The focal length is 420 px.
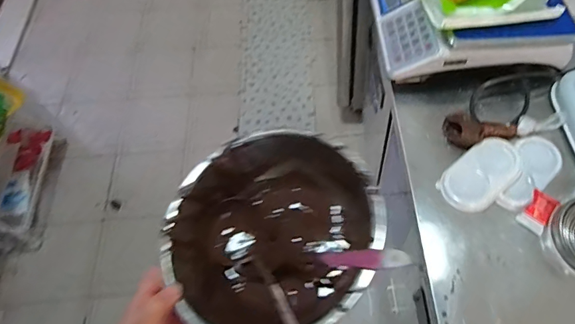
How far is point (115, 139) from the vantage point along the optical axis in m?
1.68

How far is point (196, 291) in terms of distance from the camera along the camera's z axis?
1.430 feet

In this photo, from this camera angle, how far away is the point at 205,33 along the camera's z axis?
185.7 centimetres

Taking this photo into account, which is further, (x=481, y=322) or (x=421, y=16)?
(x=421, y=16)

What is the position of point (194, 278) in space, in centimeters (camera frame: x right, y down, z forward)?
(-8.7, 11.2, 43.7)

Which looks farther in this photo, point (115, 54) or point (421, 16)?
point (115, 54)

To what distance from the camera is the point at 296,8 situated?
1.89m

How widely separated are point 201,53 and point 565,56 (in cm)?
145.4

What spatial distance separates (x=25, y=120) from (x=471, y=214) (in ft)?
5.47

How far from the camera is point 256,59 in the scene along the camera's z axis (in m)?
1.78

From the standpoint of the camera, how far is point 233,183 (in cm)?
48.2

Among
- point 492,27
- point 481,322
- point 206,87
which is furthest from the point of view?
point 206,87

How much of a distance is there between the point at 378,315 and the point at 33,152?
4.083ft

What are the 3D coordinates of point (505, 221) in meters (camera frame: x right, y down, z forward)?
(0.341, 0.092, 0.616)

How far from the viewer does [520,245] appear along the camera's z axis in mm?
601

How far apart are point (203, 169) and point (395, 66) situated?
407 mm

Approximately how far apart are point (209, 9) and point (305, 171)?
5.399ft

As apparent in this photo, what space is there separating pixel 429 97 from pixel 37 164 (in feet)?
4.29

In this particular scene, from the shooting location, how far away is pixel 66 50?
1869mm

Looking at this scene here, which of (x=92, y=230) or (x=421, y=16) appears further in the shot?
(x=92, y=230)

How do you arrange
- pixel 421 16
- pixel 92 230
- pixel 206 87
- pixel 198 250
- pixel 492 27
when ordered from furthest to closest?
pixel 206 87, pixel 92 230, pixel 421 16, pixel 492 27, pixel 198 250

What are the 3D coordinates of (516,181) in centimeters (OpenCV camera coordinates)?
(37.0, 3.1, 62.8)

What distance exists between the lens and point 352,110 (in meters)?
1.46
